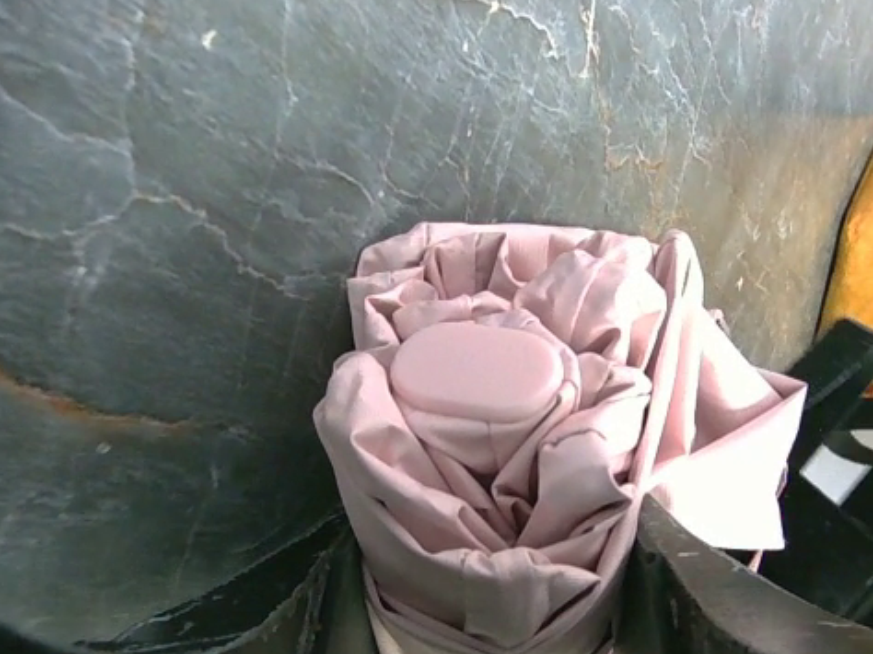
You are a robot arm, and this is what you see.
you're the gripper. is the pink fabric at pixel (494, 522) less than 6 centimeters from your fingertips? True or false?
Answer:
true
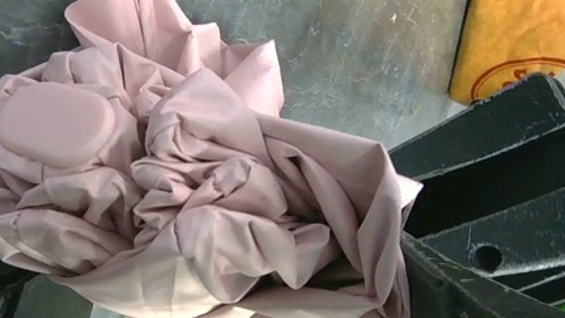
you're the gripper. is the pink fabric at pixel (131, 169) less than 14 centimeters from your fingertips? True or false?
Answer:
true
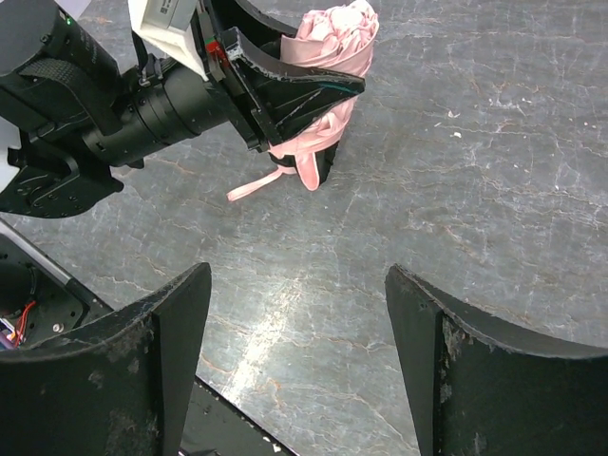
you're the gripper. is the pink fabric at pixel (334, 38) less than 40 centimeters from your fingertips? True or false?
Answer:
true
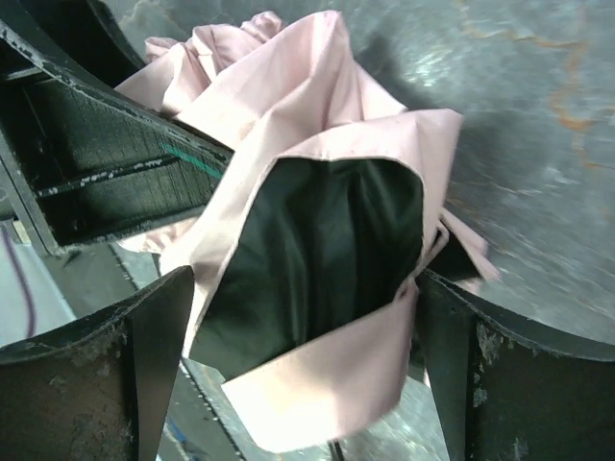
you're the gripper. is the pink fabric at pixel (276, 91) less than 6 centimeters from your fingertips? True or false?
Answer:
false
